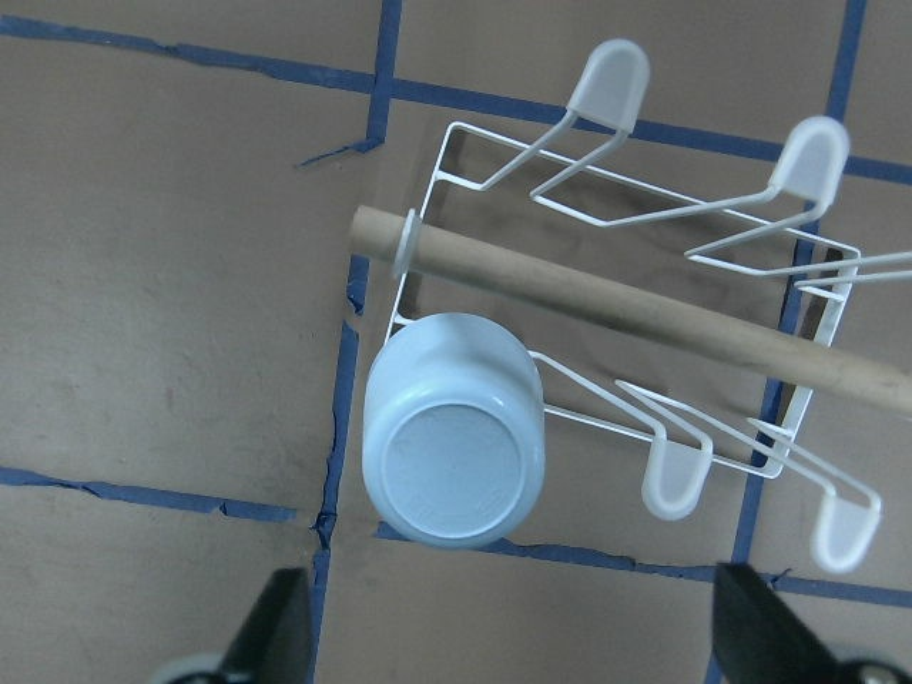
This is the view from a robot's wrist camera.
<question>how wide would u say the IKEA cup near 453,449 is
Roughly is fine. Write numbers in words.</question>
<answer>Six centimetres</answer>
